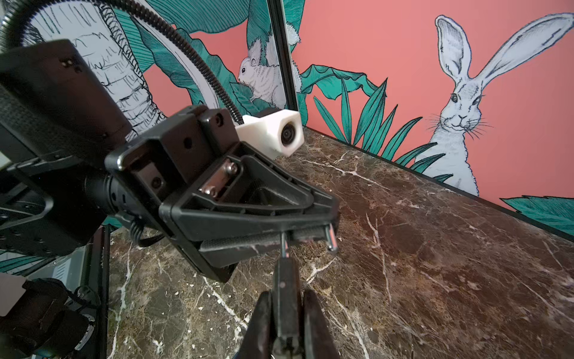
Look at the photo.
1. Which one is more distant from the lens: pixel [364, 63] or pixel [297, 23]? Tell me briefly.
My answer is pixel [297, 23].
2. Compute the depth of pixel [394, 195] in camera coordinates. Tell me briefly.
Somewhere near 46.3 cm.
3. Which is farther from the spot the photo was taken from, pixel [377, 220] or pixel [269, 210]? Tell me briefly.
Pixel [377, 220] is further.
